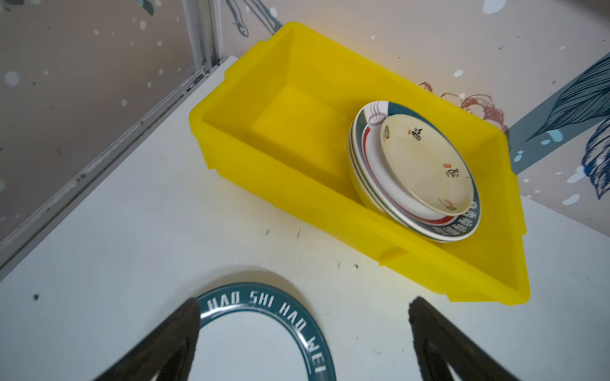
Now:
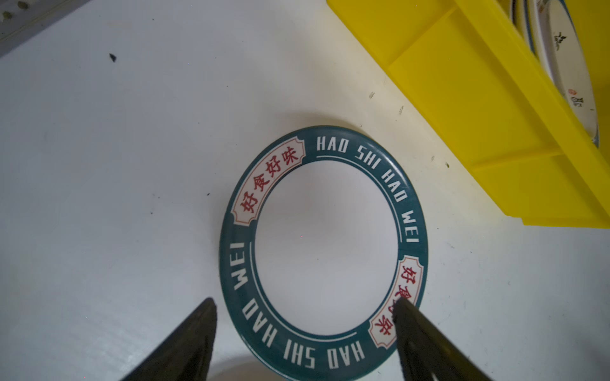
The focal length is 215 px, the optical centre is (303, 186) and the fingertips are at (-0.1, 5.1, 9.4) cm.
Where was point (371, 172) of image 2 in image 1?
[269, 310]
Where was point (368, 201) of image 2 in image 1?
[272, 338]
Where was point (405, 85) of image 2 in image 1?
[295, 213]
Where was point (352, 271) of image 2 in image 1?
out of view
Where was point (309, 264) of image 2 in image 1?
out of view
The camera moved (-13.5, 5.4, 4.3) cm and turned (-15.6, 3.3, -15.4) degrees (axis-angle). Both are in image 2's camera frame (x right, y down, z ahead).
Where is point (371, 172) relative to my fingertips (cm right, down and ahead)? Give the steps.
Match in image 1: (269, 310)
Lens distortion: small
With the camera's turn undone = (269, 310) rotated by (15.6, -3.3, 15.4) degrees = (239, 229)
Shift in x = 239 - 371 = -132 px
Pixels from centre = 239 - 303 = -64 px
Depth = (focal length × move right - pixels from centre × move ahead) / shift = (215 × (-13.5) - (-64) × 4.3) / (-132) = (-2902.5 - (-275.2)) / (-132) = -2627.3 / (-132) = 19.9 cm
Right of the camera = (x - centre x) × depth / focal length = (371 - 303) × 19.9 / 215 = 6.3 cm
Down from the camera = (y - centre y) × depth / focal length = (172 - 186) × 19.9 / 215 = -1.3 cm
From the fingertips = (right, down, depth) - fingertips = (6.3, -1.3, 19.9) - (-0.1, 5.1, 9.4) = (6.4, -6.4, 10.5) cm
If I closed now, would that point be between the fingertips? no
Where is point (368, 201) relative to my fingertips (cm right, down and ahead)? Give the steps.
Match in image 1: (272, 338)
Lens distortion: small
With the camera's turn undone = (272, 338) rotated by (15.6, -3.3, 15.4) degrees = (237, 252)
Shift in x = 237 - 368 = -131 px
Pixels from centre = 237 - 303 = -66 px
Depth = (focal length × move right - pixels from centre × move ahead) / shift = (215 × (-13.5) - (-66) × 4.3) / (-131) = (-2902.5 - (-283.8)) / (-131) = -2618.7 / (-131) = 20.0 cm
Right of the camera = (x - centre x) × depth / focal length = (368 - 303) × 20.0 / 215 = 6.0 cm
Down from the camera = (y - centre y) × depth / focal length = (201 - 186) × 20.0 / 215 = 1.4 cm
From the fingertips = (right, down, depth) - fingertips = (6.0, 1.4, 20.0) - (-0.1, 5.1, 9.4) = (6.1, -3.7, 10.6) cm
If I closed now, would that point be between the fingertips? no
